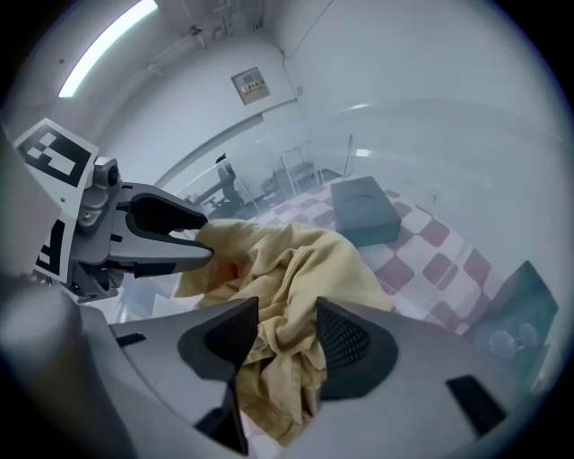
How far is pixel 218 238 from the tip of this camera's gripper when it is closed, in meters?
0.116

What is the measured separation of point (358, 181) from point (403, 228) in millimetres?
204

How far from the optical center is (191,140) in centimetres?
168.0

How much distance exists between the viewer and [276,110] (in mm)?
1750

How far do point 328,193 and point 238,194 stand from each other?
0.353m

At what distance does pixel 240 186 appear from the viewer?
0.401 metres

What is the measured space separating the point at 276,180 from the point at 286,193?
0.313 feet

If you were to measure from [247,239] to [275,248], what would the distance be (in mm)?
42

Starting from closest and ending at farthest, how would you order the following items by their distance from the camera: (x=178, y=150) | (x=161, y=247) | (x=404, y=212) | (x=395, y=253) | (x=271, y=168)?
(x=161, y=247) → (x=395, y=253) → (x=404, y=212) → (x=271, y=168) → (x=178, y=150)

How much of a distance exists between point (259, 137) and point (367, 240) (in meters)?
2.453

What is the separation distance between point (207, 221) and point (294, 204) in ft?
1.448

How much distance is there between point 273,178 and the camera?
1.601ft

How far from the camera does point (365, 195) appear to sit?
1.112 feet

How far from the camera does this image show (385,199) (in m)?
0.299

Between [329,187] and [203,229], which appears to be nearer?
[203,229]

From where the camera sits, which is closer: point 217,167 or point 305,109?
point 217,167

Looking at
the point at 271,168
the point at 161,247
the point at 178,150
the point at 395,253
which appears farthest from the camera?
the point at 178,150

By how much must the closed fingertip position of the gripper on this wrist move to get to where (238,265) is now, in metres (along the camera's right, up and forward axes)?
(-0.066, 0.003, 0.092)

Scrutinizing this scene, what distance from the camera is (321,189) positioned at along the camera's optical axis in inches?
22.90

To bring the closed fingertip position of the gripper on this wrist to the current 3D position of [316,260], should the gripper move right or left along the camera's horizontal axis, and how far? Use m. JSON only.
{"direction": "right", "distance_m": 0.039}

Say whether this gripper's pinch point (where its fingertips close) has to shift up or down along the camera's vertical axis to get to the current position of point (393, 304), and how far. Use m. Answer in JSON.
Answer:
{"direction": "down", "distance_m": 0.082}

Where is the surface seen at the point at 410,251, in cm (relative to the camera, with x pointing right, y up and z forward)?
(29.2, -4.3, 25.1)

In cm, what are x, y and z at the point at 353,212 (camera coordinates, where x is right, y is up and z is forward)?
(17.0, 5.1, 31.6)

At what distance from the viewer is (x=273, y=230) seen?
19.1 centimetres

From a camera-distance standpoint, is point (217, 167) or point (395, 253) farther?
point (217, 167)

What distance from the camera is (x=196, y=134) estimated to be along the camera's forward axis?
166.0cm

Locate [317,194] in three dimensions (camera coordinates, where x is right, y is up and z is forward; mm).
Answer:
(137, 163, 557)
